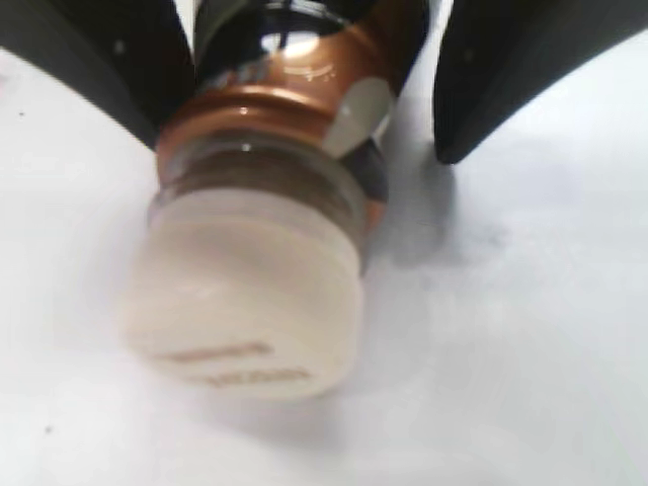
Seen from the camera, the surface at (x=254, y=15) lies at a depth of 8.8 centimeters.
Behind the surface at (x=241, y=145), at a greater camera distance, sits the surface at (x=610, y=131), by 4.3 centimeters.
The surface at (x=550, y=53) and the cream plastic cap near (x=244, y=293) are 6.1 centimeters apart.
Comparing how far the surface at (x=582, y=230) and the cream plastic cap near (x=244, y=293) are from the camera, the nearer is the cream plastic cap near (x=244, y=293).
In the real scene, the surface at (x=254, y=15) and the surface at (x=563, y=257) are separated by 7.9 centimeters, point to point.
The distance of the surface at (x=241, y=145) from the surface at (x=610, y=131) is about 9.9 centimeters.
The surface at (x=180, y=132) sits 9.1 centimeters from the camera.
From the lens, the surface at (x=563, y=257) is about 10.7 centimeters away.
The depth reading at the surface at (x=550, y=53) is 7.4 centimeters.
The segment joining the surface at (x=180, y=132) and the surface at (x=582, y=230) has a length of 8.8 centimeters.
